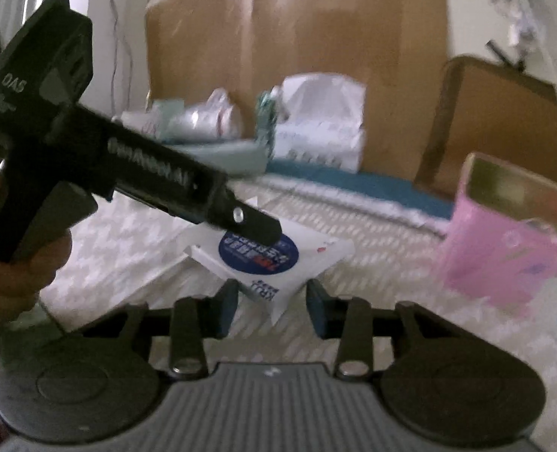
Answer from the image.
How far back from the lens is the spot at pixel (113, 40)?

629 millimetres

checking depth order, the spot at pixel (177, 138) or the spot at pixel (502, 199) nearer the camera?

the spot at pixel (502, 199)

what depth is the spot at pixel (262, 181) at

357 millimetres

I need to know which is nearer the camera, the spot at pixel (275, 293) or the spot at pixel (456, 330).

the spot at pixel (456, 330)

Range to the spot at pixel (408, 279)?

202 millimetres

